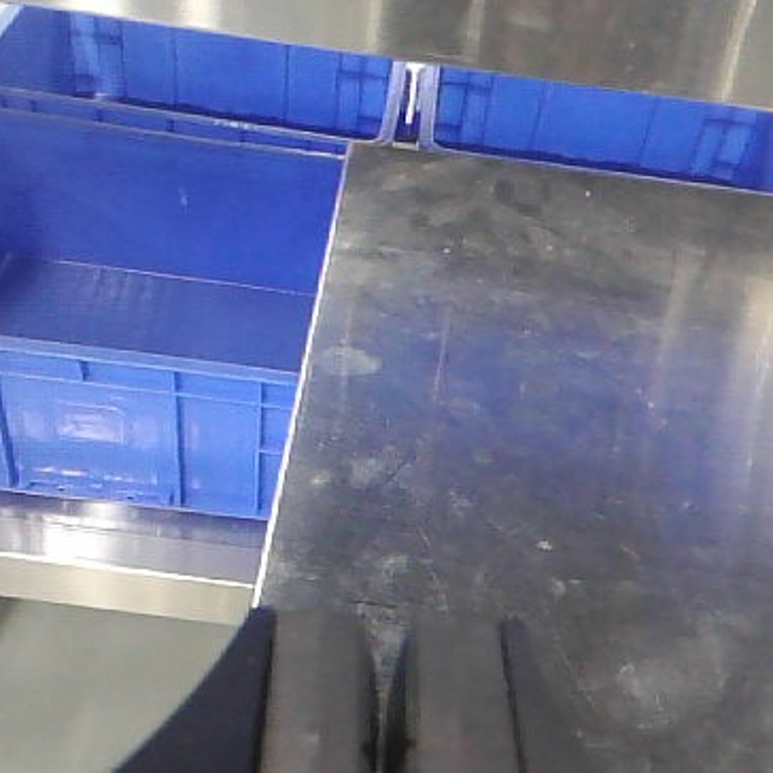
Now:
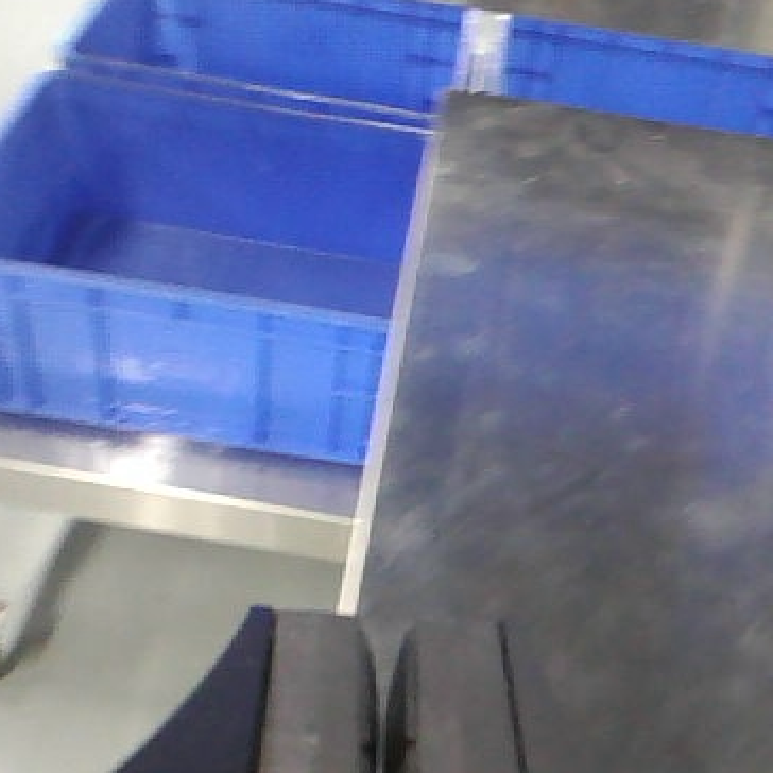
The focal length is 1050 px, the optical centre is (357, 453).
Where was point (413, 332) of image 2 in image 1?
[308, 449]
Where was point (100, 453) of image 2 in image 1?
[7, 522]
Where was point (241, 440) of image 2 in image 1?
[160, 502]
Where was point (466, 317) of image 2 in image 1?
[370, 426]
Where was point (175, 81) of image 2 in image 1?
[85, 111]
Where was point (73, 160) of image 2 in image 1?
out of view
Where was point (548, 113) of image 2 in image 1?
[467, 168]
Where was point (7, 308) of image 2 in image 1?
out of view
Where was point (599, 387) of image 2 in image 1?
[524, 511]
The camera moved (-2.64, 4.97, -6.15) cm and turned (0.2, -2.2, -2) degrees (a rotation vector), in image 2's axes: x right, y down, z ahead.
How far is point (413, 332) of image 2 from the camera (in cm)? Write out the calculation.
In image 1: (308, 449)
Lens distortion: small
With the camera's turn undone = (308, 449) rotated by (-0.2, 2.2, 2) degrees = (348, 452)
Parallax in y = 452 - 332 = 120 px
Pixels from centre = 452 - 453 = -1 px
Depth = (focal length * move down - pixels from centre * move ahead) / parallax = (1050 * 4.97 - (-1) * (-6.15)) / 120 = (5218.5 - 6.15) / 120 = 5212.35 / 120 = 43.4 cm
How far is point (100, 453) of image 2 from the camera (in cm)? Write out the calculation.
In image 1: (7, 522)
Lens distortion: small
With the camera's turn undone = (7, 522) rotated by (-0.2, 2.2, 2) degrees = (49, 513)
Parallax in y = 513 - 453 = 60 px
Pixels from centre = 513 - 453 = 60 px
Depth = (focal length * move down - pixels from centre * move ahead) / parallax = (1050 * 4.97 - 60 * (-6.15)) / 60 = (5218.5 - (-369)) / 60 = 5587.5 / 60 = 93.1 cm
